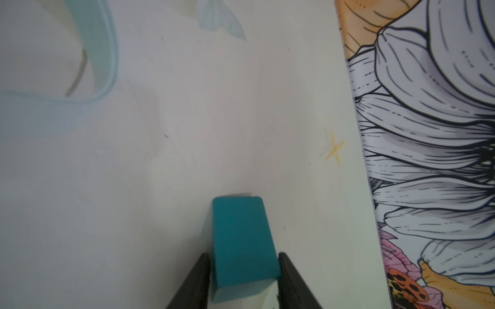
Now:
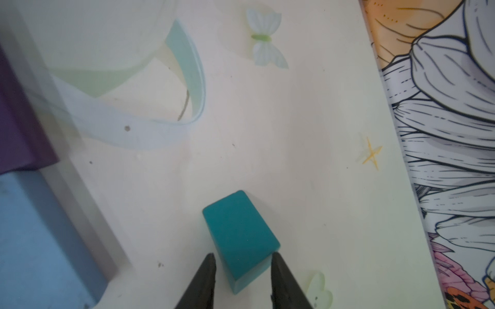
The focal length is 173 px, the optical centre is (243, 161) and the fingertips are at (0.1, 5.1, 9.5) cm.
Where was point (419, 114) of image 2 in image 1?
[378, 109]
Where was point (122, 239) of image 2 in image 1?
out of view
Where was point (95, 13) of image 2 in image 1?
out of view
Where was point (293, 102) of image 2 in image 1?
[252, 85]
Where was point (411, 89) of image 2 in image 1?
[373, 83]
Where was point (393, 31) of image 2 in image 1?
[361, 17]
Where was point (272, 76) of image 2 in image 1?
[223, 46]
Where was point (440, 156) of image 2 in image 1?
[394, 152]
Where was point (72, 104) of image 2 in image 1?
out of view
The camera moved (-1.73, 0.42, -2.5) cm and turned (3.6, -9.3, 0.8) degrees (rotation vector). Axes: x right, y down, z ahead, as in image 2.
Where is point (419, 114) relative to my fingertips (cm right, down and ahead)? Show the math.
Same point in image 1: (378, 109)
Lens distortion: small
Without the rotation = (378, 109) rotated by (-3.6, 9.3, -0.8) degrees = (426, 111)
Disparity in x = 426 - 419 = 7 px, too small to triangulate
Depth by eye ≈ 20.5 cm
Right of the camera ≈ 20.9 cm
Down from the camera ≈ -5.2 cm
From the fingertips = (right, down, depth) - fingertips = (20.9, -5.2, 20.5) - (0.1, 5.1, 9.5) = (20.8, -10.3, 11.0) cm
Is that point where the fingertips would close? no
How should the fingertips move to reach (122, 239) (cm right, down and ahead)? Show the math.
Same point in image 1: out of view, so can't triangulate
Depth by eye ≈ 8.9 cm
Right of the camera ≈ -6.2 cm
Down from the camera ≈ 3.7 cm
From the fingertips = (right, down, depth) - fingertips = (-6.2, 3.7, 8.9) - (0.1, 5.1, 9.5) = (-6.3, -1.4, -0.6) cm
Is that point where the fingertips would close? no
